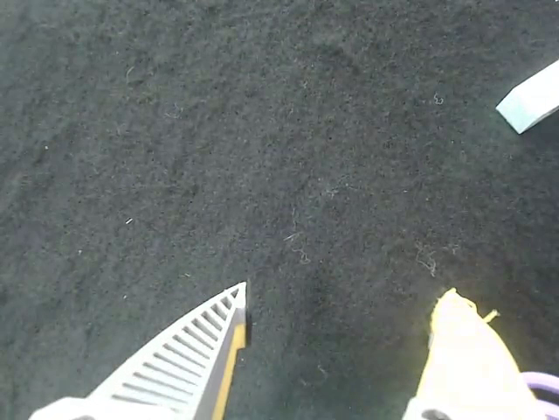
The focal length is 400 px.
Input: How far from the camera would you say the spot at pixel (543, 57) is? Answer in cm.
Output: 18.1
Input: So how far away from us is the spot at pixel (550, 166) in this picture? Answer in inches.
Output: 6.6
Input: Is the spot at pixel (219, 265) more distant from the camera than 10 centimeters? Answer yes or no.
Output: Yes
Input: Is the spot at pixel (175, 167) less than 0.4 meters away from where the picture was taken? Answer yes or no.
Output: Yes
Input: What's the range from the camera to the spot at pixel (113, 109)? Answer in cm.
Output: 18.9
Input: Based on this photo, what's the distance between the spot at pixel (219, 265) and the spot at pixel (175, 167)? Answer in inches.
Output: 1.9
